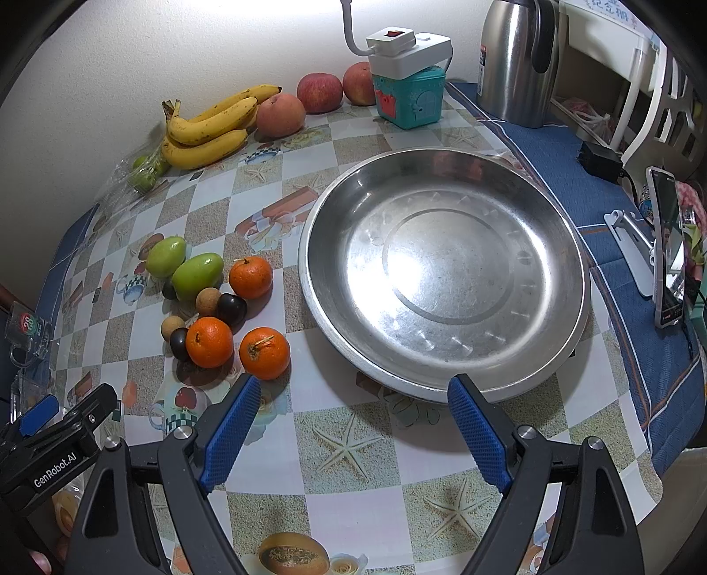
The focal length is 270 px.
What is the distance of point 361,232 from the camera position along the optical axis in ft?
0.769

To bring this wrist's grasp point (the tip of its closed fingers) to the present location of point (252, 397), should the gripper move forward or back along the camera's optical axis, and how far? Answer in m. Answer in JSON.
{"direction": "back", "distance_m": 0.026}

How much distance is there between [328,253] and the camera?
21.4cm

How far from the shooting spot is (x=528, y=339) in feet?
0.569

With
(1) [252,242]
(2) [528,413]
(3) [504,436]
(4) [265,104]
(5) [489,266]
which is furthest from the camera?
(4) [265,104]

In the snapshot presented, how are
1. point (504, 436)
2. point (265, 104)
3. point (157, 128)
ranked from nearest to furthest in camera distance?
point (504, 436) → point (265, 104) → point (157, 128)

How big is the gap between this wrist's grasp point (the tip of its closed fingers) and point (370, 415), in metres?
0.060

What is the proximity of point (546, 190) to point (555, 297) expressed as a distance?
5.90 inches

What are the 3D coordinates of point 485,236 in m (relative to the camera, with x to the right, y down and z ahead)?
(0.121, -0.061, 0.218)

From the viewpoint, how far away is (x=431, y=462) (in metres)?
0.153

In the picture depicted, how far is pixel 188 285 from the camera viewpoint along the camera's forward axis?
20.9 cm

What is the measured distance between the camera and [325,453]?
16.5 centimetres

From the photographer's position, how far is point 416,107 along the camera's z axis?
0.270 m

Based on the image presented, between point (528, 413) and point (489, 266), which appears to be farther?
point (489, 266)

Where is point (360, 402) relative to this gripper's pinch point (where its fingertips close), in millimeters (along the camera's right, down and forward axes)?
(5, 31, 49)

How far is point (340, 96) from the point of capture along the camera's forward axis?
0.337 m

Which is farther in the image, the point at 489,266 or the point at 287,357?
the point at 489,266

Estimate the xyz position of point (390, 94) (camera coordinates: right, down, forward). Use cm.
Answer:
(4.9, -26.4, 26.4)

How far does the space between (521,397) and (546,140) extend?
0.378 metres

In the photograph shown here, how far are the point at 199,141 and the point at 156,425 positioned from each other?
385 mm

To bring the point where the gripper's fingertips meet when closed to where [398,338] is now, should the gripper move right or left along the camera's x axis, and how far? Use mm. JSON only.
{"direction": "right", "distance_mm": 32}

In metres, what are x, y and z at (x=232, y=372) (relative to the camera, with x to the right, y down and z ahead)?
(-0.097, 0.055, 0.200)

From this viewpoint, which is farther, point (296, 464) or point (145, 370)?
point (145, 370)

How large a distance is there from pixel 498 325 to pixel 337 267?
0.136 metres

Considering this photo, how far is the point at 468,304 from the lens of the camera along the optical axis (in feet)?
0.644

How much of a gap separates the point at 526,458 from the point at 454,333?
0.137 m

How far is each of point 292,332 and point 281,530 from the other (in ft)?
0.514
